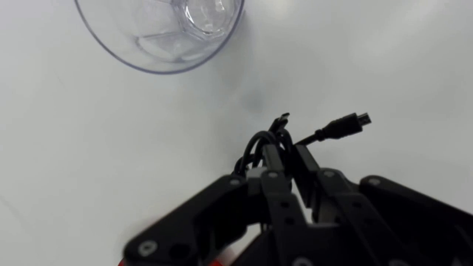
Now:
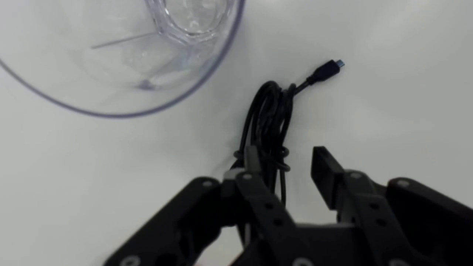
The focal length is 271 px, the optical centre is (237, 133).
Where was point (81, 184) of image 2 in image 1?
[115, 159]
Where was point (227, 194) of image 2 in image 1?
on the gripper
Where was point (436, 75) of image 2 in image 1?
[402, 60]
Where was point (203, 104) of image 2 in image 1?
[216, 89]
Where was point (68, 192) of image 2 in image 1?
[105, 166]
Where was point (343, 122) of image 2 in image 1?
[330, 100]
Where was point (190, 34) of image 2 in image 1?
[206, 32]
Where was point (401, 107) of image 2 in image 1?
[376, 87]
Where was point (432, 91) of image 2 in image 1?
[400, 73]
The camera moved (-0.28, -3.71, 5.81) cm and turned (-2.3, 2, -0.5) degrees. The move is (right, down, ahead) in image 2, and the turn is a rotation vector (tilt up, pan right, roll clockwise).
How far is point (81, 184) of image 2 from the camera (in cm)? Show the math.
Match in image 1: (115, 159)
Lens distortion: small
Without the rotation = (115, 159) rotated by (2.3, -2, 0.5) degrees = (104, 147)
Disparity in y = 147 - 184 = -37 px
Pixels from centre = 147 - 133 = 14 px
Depth = (focal length * move down - pixels from centre * move ahead) / disparity = (271 * (-3.71) - 14 * 5.81) / (-37) = (-1005.41 - 81.34) / (-37) = -1086.75 / (-37) = 29.4 cm
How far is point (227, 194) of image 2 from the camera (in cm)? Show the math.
Match in image 1: it moves with the camera, so can't triangulate
Depth by eye: about 12.0 cm
